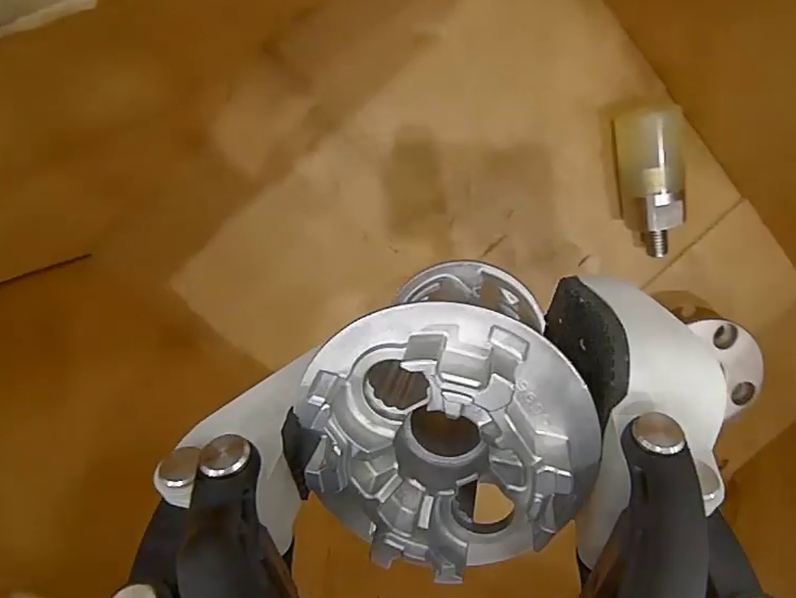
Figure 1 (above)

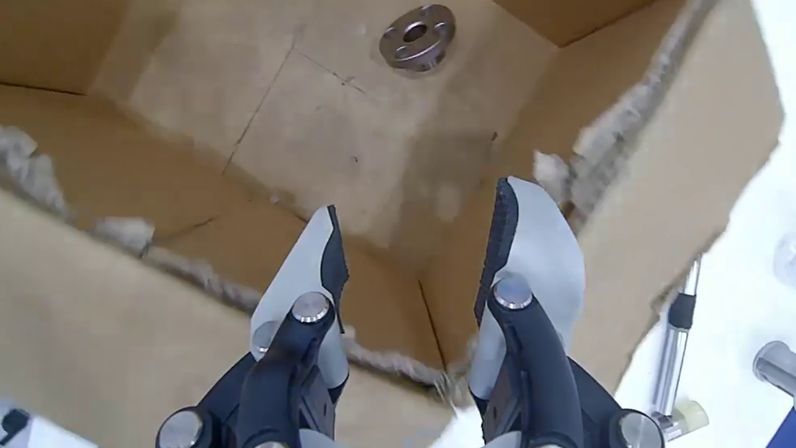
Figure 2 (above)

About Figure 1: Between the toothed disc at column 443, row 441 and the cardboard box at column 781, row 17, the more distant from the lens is the cardboard box.
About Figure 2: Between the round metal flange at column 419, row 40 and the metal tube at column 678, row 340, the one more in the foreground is the round metal flange.
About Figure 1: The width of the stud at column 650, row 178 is 27 mm.
